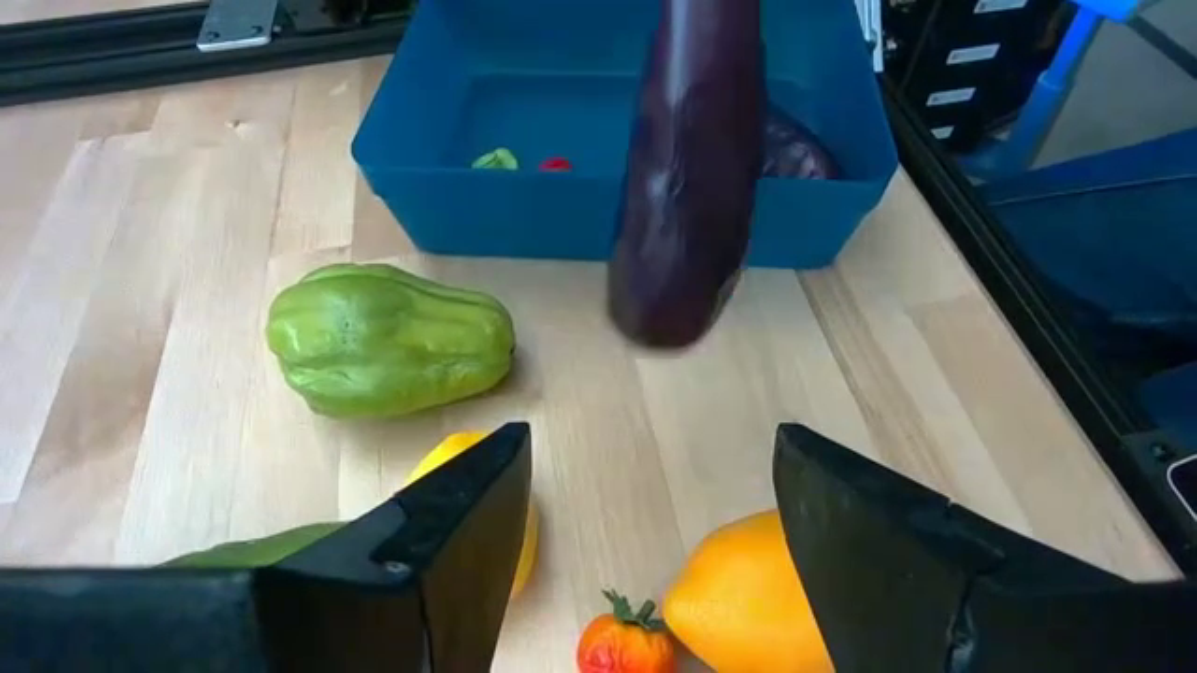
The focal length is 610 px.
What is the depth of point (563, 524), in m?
0.25
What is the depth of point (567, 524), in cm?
25.2
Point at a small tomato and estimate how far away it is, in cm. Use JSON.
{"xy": [627, 642], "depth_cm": 19.9}
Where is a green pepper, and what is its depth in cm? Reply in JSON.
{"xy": [389, 337], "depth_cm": 24.6}
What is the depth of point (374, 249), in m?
0.34
